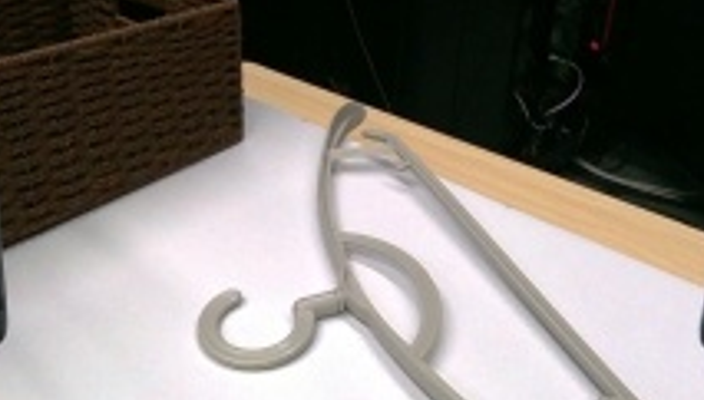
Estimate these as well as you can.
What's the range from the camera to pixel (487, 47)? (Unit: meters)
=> 1.770 meters
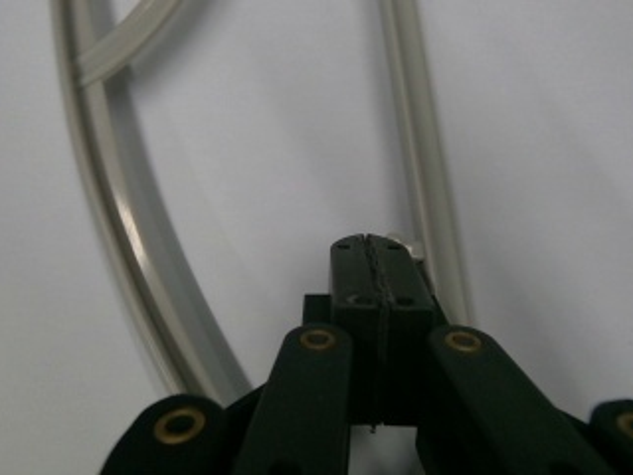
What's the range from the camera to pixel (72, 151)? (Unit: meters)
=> 0.109 meters
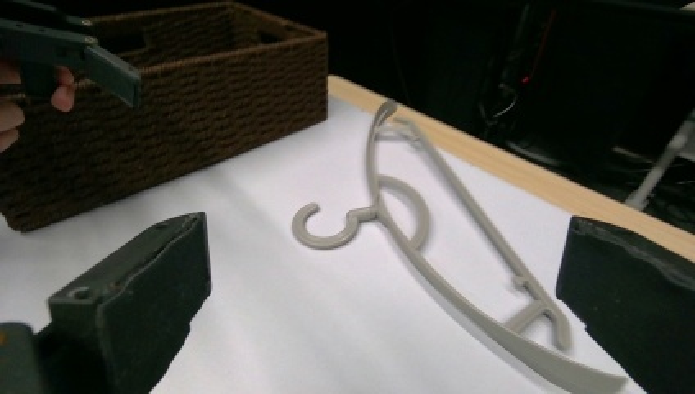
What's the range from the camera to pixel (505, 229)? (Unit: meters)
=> 0.358 meters
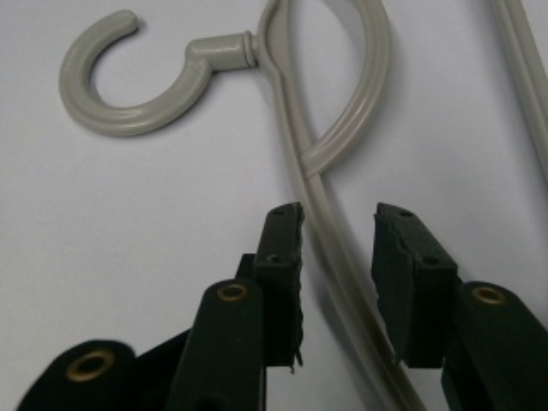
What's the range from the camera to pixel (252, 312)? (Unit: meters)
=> 0.064 meters
